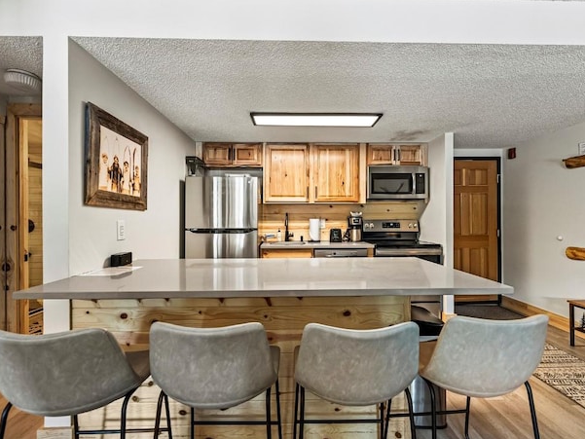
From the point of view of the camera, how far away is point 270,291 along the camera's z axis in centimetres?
140

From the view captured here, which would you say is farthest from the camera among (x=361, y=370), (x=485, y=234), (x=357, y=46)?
(x=485, y=234)

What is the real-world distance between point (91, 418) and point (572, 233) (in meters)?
4.60

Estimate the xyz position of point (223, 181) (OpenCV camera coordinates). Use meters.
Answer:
(-0.75, -0.41, 3.56)

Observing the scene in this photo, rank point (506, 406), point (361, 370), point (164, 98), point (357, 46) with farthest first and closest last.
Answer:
point (164, 98) > point (506, 406) > point (357, 46) > point (361, 370)

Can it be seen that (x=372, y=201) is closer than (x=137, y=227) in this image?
No

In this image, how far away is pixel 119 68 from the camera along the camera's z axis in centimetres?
212

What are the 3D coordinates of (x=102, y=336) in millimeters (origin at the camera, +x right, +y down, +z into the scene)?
(-708, 436, 1229)

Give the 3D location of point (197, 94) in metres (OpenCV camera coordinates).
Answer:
(-0.75, -0.98, 2.56)

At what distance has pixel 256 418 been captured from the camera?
1.79 metres

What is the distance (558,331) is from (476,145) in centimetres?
242

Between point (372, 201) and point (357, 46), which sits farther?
point (372, 201)

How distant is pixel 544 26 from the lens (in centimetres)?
181

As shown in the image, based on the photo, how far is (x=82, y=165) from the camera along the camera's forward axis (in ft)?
6.09

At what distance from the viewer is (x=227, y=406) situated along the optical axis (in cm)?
125

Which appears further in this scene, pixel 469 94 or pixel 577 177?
pixel 577 177

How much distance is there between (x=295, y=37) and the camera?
1778mm

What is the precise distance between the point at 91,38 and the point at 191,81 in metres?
0.64

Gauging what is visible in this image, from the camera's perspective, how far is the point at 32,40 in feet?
5.97

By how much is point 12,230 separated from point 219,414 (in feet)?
8.14

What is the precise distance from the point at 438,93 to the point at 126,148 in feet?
7.78

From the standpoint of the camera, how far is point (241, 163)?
4212 mm

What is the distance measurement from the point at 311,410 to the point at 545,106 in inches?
123
